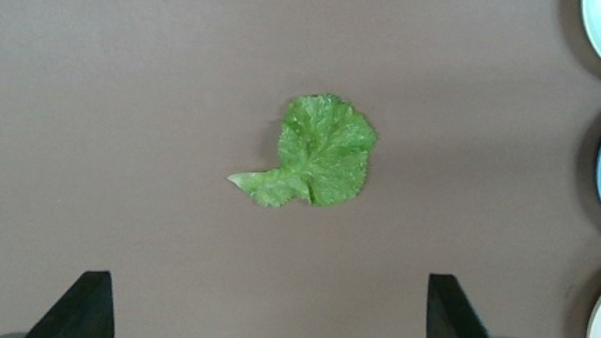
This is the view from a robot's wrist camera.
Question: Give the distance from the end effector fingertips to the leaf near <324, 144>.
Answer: 445 mm

